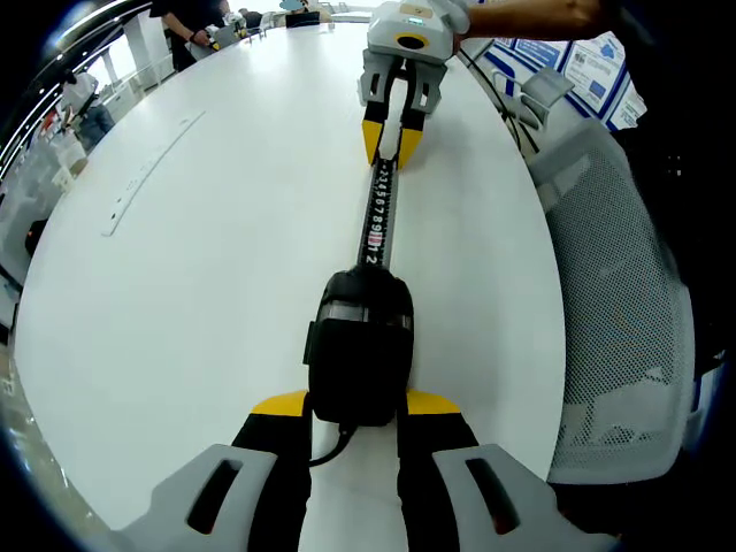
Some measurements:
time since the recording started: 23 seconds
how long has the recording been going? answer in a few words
23 seconds

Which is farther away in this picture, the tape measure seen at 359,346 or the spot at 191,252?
the spot at 191,252

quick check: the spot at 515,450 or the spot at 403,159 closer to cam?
the spot at 515,450

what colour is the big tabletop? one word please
white

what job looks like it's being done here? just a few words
pulling out a tape measure

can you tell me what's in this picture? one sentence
a gripper with yellow-tipped fingers holds a black tape measure over a table while another gripper holds the end of its blade, with a mesh-backed chair on the right and people in the background.

